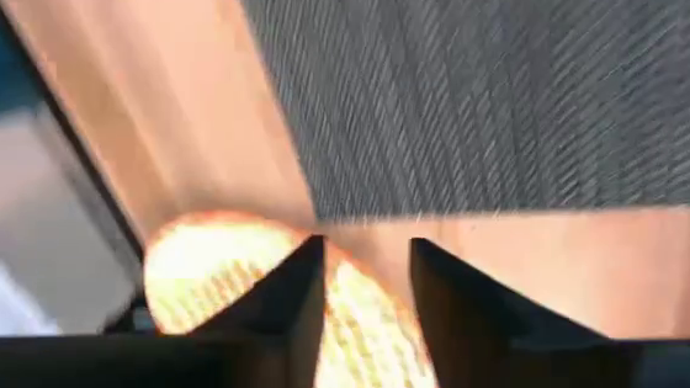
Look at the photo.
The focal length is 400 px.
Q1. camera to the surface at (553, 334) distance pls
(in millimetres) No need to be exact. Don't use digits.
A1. Sixty millimetres.

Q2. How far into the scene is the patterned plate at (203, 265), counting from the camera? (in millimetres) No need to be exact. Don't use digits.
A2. Two hundred sixty-nine millimetres.

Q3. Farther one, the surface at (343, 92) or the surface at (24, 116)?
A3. The surface at (24, 116).

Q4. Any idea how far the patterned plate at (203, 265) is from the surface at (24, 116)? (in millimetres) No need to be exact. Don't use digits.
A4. One hundred seventy millimetres.

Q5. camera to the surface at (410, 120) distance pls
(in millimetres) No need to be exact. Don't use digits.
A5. One hundred seventy-seven millimetres.

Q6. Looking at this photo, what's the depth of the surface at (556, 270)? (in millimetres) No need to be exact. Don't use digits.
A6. One hundred ninety-one millimetres.

